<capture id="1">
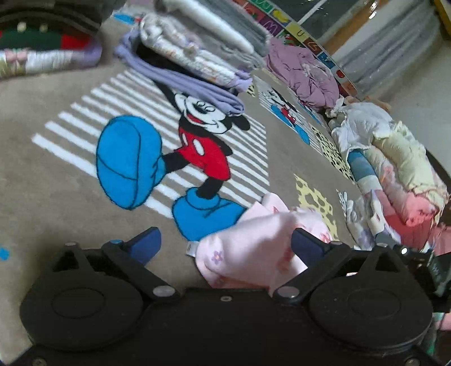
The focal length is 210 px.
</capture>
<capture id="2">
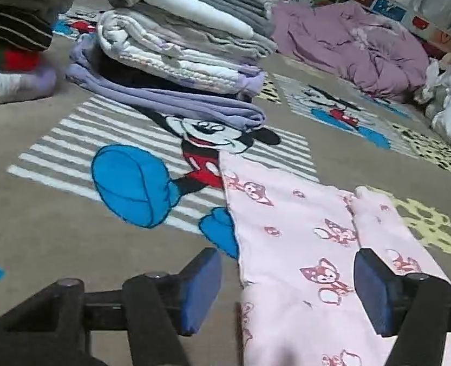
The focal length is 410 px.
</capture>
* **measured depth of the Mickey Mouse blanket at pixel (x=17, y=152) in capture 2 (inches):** 12.1
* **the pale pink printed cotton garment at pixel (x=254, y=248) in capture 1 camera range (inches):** 6.7
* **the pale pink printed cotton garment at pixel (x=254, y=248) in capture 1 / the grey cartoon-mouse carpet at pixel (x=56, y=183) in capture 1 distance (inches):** 6.9
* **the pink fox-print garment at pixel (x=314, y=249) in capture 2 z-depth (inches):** 13.2
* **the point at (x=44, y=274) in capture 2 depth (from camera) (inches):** 8.4
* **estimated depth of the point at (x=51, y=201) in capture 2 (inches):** 10.8
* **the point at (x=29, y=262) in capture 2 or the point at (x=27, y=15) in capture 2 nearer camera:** point at (x=29, y=262) in capture 2
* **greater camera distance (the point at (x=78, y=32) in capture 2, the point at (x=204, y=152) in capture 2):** point at (x=78, y=32) in capture 2
